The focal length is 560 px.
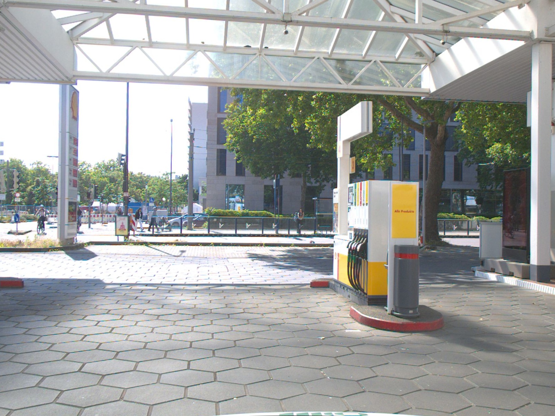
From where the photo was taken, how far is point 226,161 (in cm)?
7383

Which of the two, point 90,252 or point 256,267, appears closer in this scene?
point 256,267

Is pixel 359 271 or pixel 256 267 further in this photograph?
pixel 256 267

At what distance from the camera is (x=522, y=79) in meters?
15.0

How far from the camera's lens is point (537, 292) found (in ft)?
35.1

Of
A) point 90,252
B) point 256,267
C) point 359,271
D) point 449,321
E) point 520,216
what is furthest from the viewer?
point 90,252

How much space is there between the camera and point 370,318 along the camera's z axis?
24.6 ft

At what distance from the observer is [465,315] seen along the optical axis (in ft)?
27.1

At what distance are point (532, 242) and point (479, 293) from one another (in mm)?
2059

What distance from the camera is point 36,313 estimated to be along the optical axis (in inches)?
324

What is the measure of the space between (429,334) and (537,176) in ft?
20.3

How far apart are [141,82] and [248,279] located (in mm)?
6721

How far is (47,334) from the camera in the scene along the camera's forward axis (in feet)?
22.3

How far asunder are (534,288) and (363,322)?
5470 millimetres

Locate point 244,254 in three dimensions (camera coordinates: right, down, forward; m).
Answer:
(-1.21, 1.62, 20.44)

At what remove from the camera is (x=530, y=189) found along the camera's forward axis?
484 inches

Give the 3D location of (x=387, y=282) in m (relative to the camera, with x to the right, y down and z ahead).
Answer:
(1.68, 1.09, 8.50)

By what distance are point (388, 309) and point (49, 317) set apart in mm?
4743

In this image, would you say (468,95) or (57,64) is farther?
(468,95)

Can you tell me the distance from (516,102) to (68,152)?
16304 millimetres

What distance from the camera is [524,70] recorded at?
14.0 meters

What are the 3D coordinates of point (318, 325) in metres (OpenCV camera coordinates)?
(0.55, 1.49, 7.43)

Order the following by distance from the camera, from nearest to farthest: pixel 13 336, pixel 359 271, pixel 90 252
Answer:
pixel 13 336, pixel 359 271, pixel 90 252
